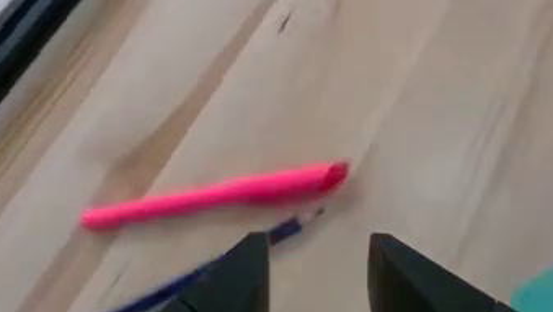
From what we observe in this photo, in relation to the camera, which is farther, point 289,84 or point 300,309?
point 289,84

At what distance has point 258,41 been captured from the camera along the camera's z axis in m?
0.30

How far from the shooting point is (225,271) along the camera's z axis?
8.5 cm

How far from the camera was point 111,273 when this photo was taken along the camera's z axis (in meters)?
0.26

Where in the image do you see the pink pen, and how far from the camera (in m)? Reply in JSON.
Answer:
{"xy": [214, 198], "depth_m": 0.268}

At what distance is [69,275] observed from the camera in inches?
10.11

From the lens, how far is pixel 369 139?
0.934 feet

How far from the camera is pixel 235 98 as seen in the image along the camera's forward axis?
0.29 metres

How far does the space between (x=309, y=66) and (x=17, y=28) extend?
0.16 m

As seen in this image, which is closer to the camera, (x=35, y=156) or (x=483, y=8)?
(x=35, y=156)

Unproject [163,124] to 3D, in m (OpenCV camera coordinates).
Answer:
(-0.060, -0.016, 0.282)

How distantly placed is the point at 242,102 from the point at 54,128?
10.0 centimetres

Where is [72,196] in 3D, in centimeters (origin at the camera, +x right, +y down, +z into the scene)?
(-10.4, 2.1, 26.8)

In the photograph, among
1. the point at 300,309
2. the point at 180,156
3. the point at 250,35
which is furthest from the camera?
the point at 250,35

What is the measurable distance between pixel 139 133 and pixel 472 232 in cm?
18.1

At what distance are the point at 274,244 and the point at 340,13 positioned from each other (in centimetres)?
13.8

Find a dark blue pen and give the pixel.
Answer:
(162, 294)

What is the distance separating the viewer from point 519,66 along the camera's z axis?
30.2cm

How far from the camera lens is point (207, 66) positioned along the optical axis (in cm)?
29.4
